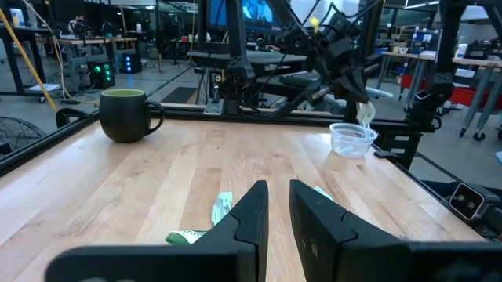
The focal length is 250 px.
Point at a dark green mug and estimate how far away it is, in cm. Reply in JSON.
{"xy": [124, 105], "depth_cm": 51.7}
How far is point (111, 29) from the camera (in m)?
3.930
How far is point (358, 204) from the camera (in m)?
0.409
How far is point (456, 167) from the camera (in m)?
2.268
